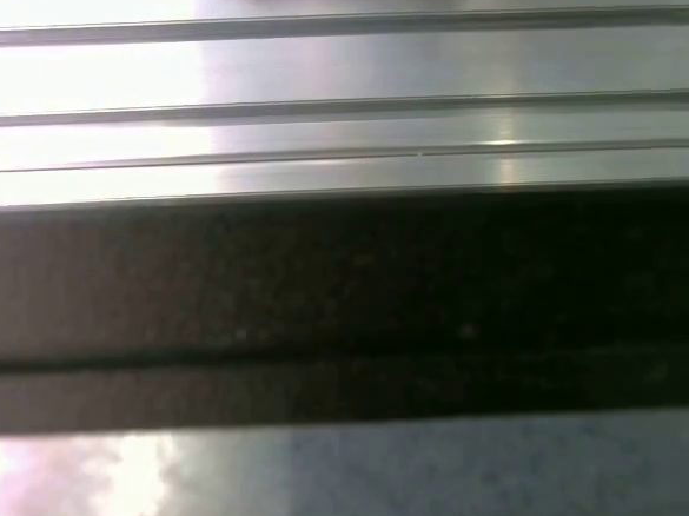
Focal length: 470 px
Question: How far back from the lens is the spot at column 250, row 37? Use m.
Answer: roughly 0.208 m

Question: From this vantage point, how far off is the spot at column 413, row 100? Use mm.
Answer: roughly 208 mm

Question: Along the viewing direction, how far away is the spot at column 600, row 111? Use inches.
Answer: roughly 8.2 in

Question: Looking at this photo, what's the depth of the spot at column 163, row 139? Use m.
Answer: roughly 0.207 m

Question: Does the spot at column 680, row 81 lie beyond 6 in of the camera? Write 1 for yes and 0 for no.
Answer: 1

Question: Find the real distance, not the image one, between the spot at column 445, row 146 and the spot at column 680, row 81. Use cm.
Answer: roughly 11.1 cm

